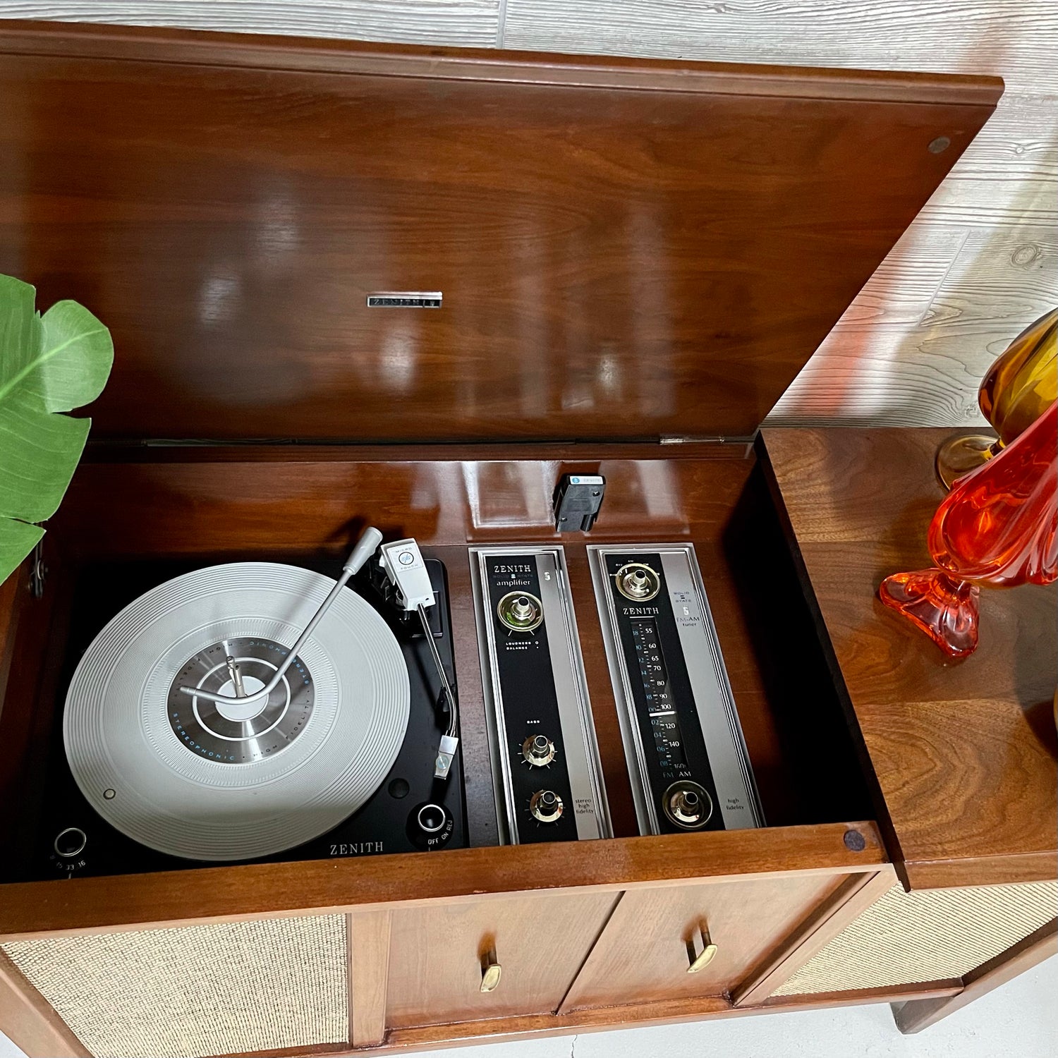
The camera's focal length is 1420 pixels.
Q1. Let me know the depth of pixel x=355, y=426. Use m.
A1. About 1.185 metres from the camera.

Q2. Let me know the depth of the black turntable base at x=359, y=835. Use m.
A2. About 1.085 metres from the camera.

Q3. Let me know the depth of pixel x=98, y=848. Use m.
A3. About 1.057 metres from the camera.

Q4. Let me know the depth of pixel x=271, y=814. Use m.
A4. About 1.071 metres from the camera.

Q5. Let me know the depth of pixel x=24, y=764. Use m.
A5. About 1.085 metres from the camera.

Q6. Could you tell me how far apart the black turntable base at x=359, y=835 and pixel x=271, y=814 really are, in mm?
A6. Estimated: 68 millimetres.

